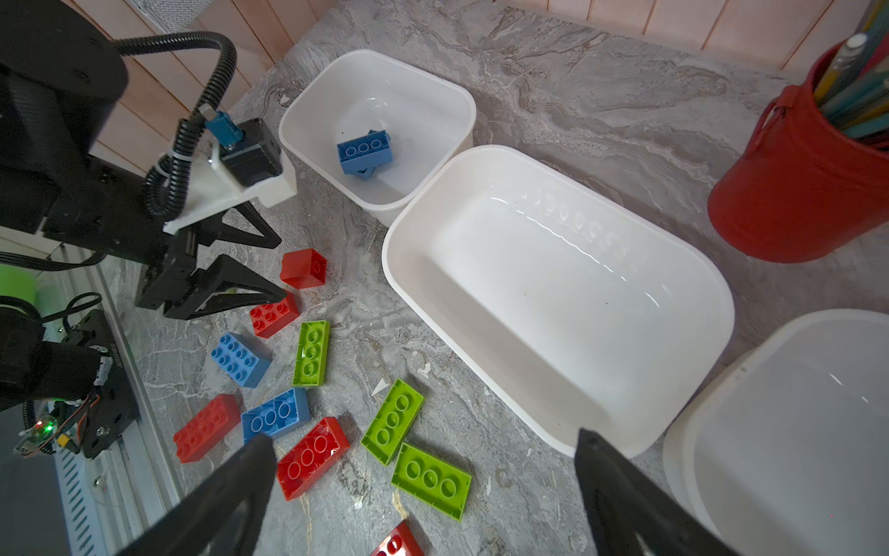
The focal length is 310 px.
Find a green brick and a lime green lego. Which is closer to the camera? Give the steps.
Green brick: at (399, 410), depth ~ 28.7 cm
Lime green lego: at (310, 367), depth ~ 33.5 cm
Compare the depths: 28.7 < 33.5
Answer: green brick
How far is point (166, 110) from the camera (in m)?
0.54
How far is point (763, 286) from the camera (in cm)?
25.3
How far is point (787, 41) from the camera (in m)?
0.31
